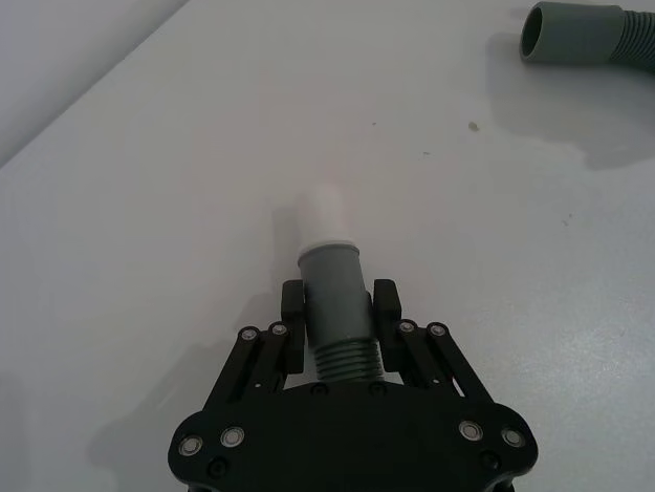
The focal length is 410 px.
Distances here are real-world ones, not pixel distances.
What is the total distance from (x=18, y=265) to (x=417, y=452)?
172mm

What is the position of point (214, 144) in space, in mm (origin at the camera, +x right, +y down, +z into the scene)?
(-55, -50, 200)

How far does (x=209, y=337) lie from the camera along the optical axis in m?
0.169

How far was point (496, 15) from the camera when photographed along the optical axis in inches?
9.77

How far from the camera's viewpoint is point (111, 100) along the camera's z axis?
0.683ft

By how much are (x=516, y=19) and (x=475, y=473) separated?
0.261 meters

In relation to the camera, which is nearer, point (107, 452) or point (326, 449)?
point (326, 449)

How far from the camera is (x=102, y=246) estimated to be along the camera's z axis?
0.579ft

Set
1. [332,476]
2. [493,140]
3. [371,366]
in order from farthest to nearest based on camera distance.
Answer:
[493,140] > [371,366] > [332,476]

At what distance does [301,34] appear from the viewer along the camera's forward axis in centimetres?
22.2

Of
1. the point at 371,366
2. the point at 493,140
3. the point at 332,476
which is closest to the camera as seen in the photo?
the point at 332,476

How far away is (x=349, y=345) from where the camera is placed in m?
0.144

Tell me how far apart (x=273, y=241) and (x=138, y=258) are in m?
0.058

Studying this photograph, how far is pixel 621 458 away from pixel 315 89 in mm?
203

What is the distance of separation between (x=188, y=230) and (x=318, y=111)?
8.7 cm

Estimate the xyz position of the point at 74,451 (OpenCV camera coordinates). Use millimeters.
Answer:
(-92, 75, 149)

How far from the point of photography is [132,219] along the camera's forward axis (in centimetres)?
18.3

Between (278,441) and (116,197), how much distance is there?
14.4 centimetres

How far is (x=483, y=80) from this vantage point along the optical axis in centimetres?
22.5

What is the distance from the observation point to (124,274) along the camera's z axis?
173 mm

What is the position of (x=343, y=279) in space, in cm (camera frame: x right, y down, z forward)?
(0.6, 1.2, 15.2)

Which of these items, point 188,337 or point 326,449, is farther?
point 188,337

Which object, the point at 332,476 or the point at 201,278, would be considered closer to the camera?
the point at 332,476
